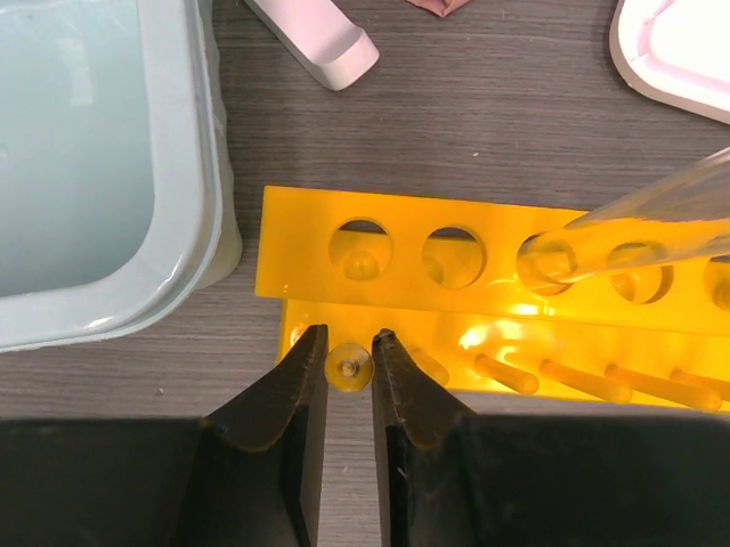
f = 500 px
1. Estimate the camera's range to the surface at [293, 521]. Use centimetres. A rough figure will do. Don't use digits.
Seven centimetres.
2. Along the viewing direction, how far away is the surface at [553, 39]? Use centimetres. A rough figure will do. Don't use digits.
Twenty-seven centimetres.
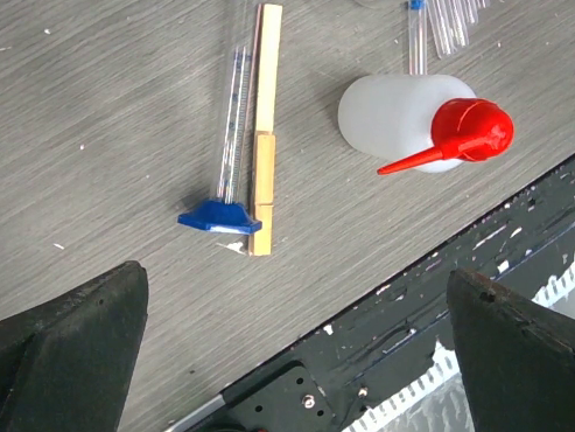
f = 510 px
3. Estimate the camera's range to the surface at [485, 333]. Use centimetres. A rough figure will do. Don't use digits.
Eleven centimetres.
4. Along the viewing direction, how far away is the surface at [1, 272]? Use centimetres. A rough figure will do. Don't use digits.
Thirty-four centimetres.
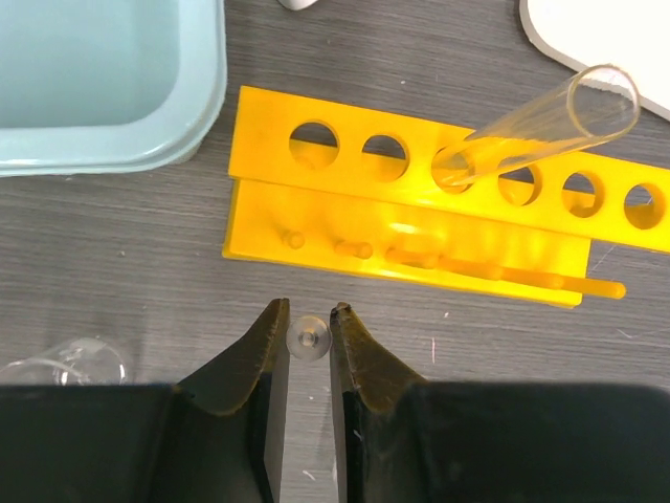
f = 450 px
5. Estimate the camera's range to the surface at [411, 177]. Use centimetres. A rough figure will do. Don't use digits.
Twenty centimetres.
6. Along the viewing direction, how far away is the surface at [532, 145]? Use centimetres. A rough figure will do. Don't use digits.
Fourteen centimetres.
